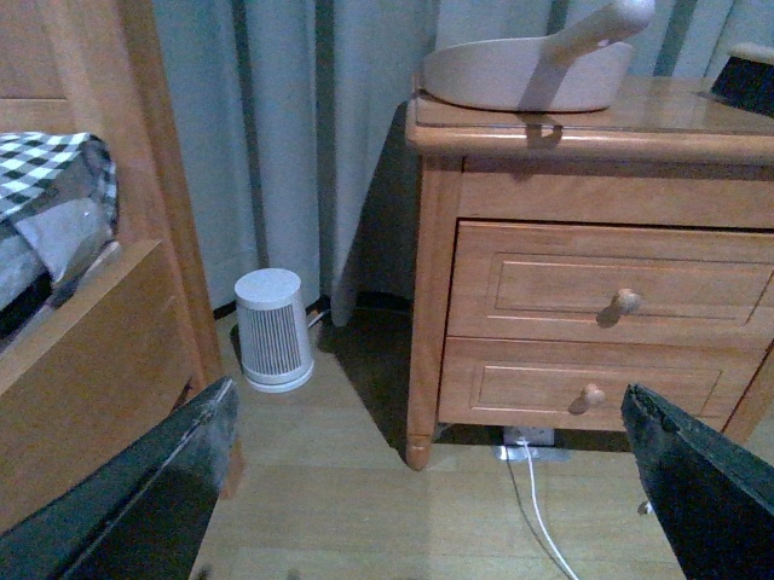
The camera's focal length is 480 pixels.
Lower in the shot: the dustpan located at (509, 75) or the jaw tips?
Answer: The jaw tips are lower in the shot.
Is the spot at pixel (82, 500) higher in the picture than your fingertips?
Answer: No.
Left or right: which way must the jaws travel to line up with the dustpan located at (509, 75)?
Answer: That's right.
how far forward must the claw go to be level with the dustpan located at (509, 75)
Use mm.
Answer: 416 mm from the fingertips.
